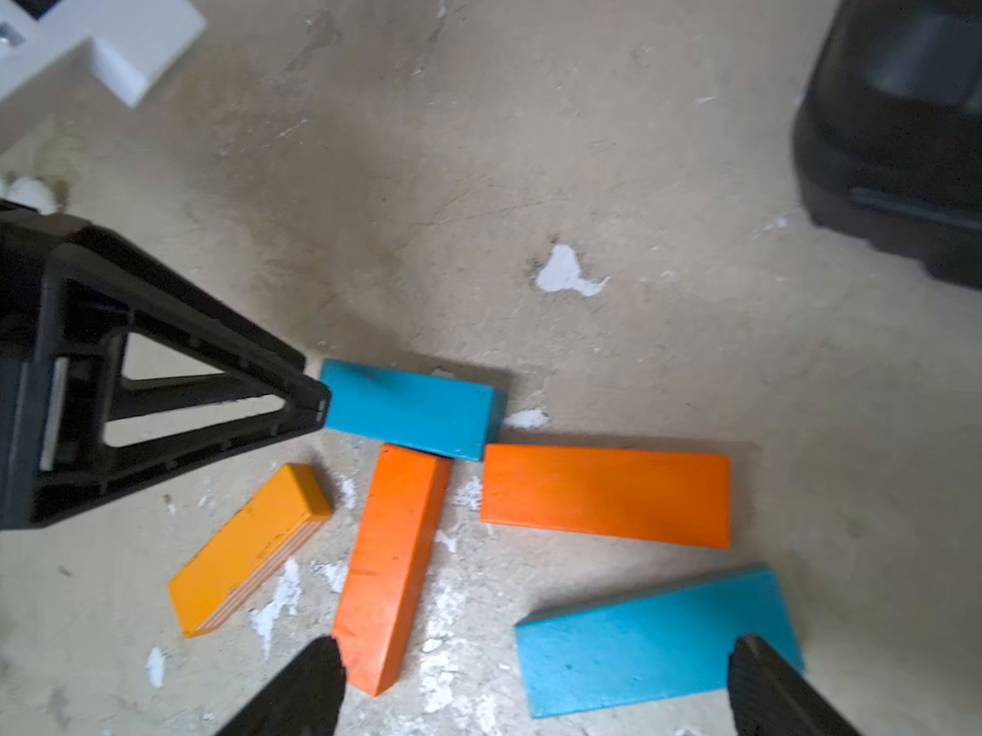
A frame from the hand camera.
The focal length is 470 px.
Query: Is the blue block at (649, 647) nearer to the camera than the orange building block at (288, 508), or the other way round?
Result: The blue block.
Query: the orange building block at (288, 508) how wide
(Unit: cm)
Result: 3.1 cm.
